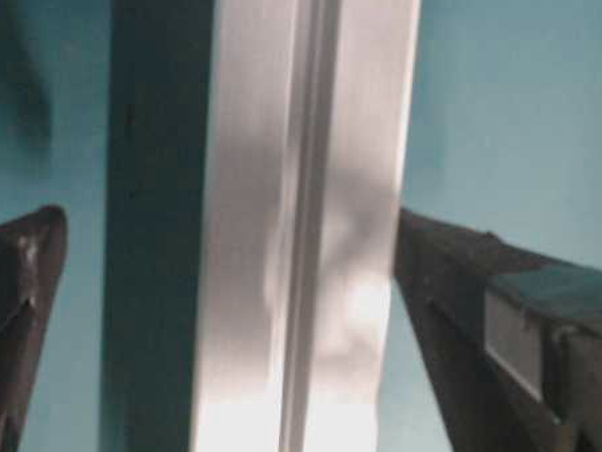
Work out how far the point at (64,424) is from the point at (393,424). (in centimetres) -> about 7.6 cm
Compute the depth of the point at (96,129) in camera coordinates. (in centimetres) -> about 18.4 cm
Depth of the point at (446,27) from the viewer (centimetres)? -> about 18.5 cm
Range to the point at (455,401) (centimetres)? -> about 13.8 cm
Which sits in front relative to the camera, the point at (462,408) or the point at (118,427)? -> the point at (462,408)
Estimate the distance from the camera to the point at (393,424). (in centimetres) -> about 20.0 cm
